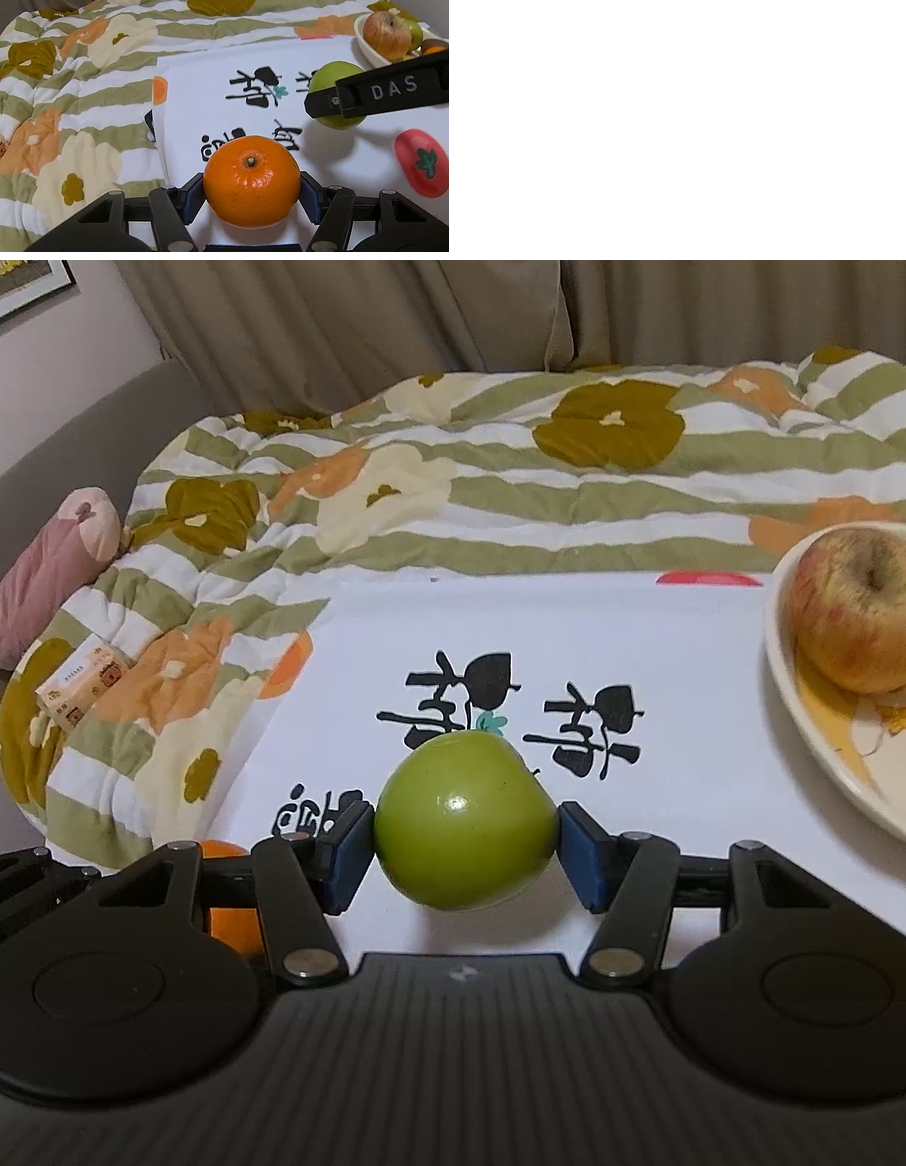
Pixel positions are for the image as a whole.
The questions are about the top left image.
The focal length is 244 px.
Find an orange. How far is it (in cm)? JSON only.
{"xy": [251, 182], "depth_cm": 12.0}
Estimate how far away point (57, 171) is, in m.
0.40
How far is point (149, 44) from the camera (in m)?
0.66
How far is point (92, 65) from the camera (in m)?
0.63
